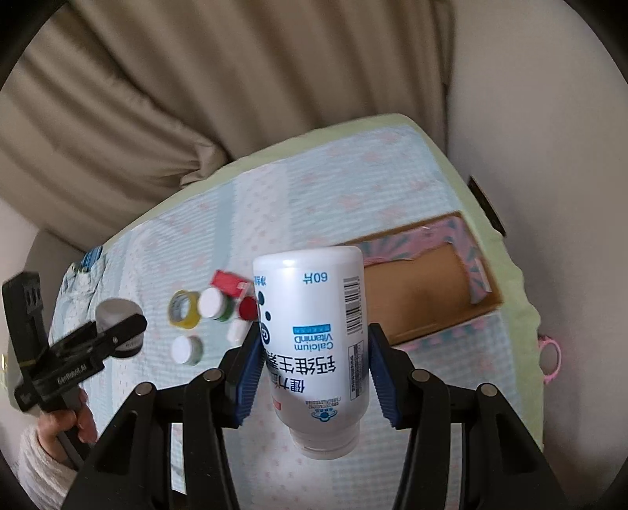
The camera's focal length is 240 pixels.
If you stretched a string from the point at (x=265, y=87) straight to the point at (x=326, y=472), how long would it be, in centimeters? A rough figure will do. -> 97
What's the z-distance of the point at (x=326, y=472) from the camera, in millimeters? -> 307
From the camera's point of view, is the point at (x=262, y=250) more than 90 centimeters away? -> No.
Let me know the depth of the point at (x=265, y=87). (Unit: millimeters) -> 577
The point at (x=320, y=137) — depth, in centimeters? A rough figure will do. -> 66
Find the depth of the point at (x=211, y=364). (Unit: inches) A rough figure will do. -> 18
